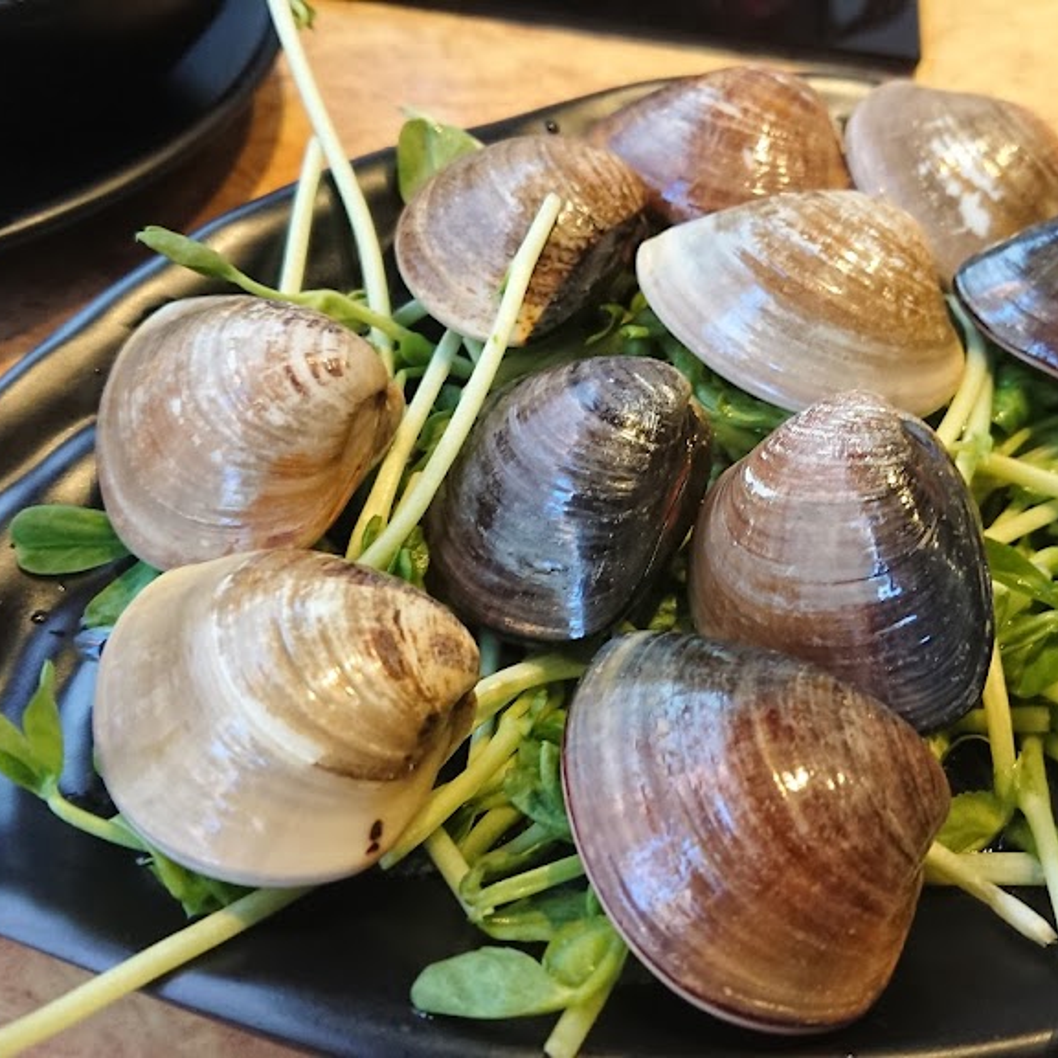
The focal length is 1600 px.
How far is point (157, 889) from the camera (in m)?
0.231
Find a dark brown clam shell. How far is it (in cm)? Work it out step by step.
Pixel: (748, 825)
Endpoints: (608, 645), (880, 990)
Apparent size = √((880 - 608)² + (990 - 645)²) = 439 px
True size ≈ 6.0 cm
Depth = focal length · true size / apparent size = 1600 · 6.0 / 439 = 21.9 cm
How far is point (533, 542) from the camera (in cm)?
25.4
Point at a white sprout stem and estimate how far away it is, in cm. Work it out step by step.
Pixel: (467, 393)
Endpoints: (384, 568), (557, 199)
Apparent size = √((557 - 384)² + (568 - 199)²) = 408 px
True size ≈ 7.0 cm
Depth = focal length · true size / apparent size = 1600 · 7.0 / 408 = 27.5 cm
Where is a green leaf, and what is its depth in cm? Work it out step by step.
Pixel: (489, 987)
Endpoints: (414, 985), (575, 990)
Apparent size = √((575 - 414)² + (990 - 985)²) = 161 px
True size ≈ 2.2 cm
Depth = focal length · true size / apparent size = 1600 · 2.2 / 161 = 21.9 cm
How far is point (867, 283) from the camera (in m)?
0.286
